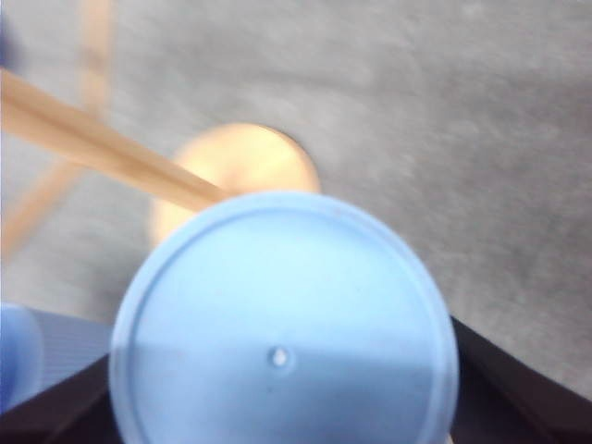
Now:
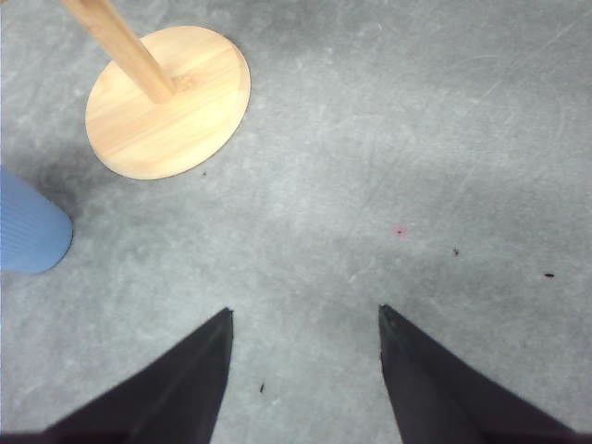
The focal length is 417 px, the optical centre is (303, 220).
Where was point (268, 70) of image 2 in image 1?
[338, 182]
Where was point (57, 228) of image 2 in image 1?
hidden
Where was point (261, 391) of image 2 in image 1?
out of view
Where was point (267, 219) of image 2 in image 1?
hidden
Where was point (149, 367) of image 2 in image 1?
on the gripper
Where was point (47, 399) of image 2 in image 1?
out of view
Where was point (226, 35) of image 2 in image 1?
[289, 134]
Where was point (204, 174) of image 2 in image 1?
hidden
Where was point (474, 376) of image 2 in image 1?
on the gripper
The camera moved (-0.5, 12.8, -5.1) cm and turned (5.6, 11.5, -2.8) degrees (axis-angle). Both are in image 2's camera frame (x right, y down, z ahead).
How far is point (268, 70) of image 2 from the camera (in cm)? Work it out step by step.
Same point in image 1: (338, 182)
Lens distortion: small
Corrected for the turn = (338, 182) rotated by (-5.6, -11.5, 2.8) degrees = (255, 223)
Disparity in y = 223 - 70 = 153 px
Pixels from centre = 223 - 220 = 3 px
Depth = (focal length * move down - pixels from centre * move ahead) / disparity = (417 * 12.8 - 3 * (-5.1)) / 153 = (5337.6 - (-15.3)) / 153 = 5352.9 / 153 = 35.0 cm
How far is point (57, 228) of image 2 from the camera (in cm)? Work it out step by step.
Same point in image 1: hidden, so can't triangulate
Estimated depth: about 32.1 cm
